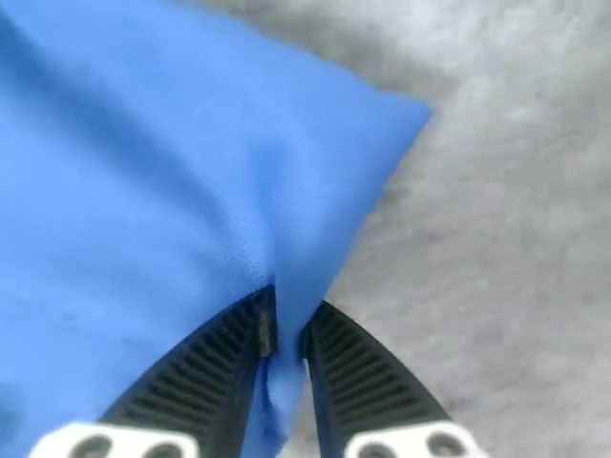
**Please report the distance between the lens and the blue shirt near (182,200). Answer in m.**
About 0.11 m.

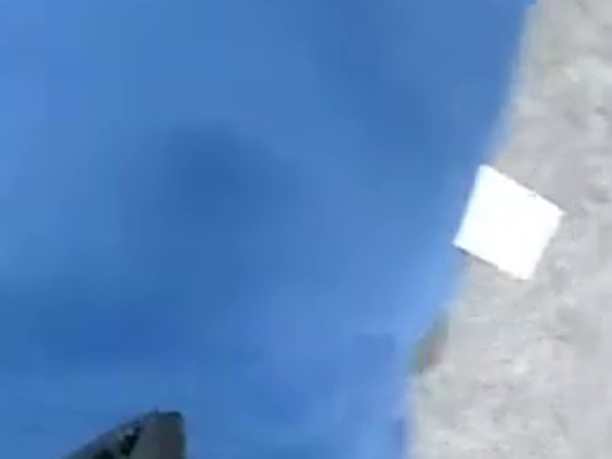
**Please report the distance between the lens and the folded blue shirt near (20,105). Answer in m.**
About 0.17 m.

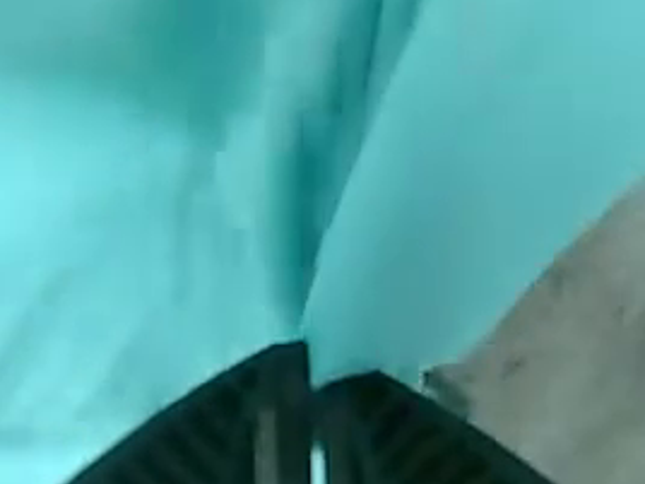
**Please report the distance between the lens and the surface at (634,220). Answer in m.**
About 0.17 m.

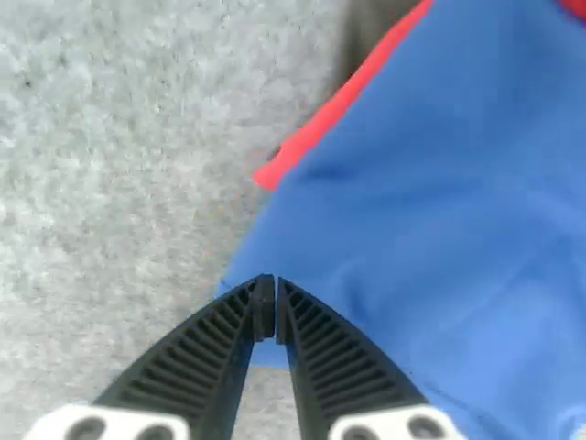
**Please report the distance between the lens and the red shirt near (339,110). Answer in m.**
About 0.15 m.

